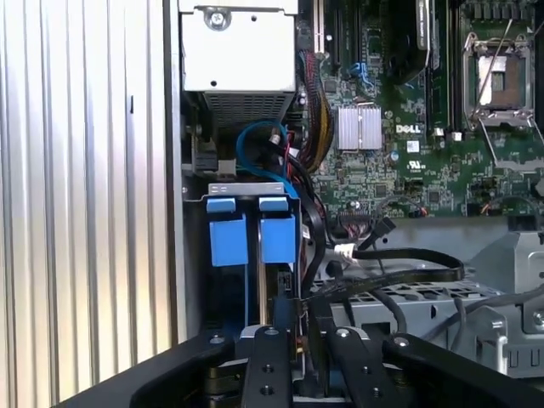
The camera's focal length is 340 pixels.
How far does the disk seen at (274, 281) lie from the point of view of this shot, in millimeters? Digits only.

205

Is the point at (124, 27) more than 600 mm from where the picture was taken? True or false?

False

Would the point at (229, 82) be farther from the viewpoint than the point at (27, 322)? True or false?

False

Looking at this photo, what's the depth of the point at (449, 384), in millimeters? Digits only.

88

Which lies at the greater depth: the point at (127, 129) or the point at (367, 378)?

point at (127, 129)

How far does the point at (20, 382) lie from the point of view of this shot, in millimeters? Digits only.

334

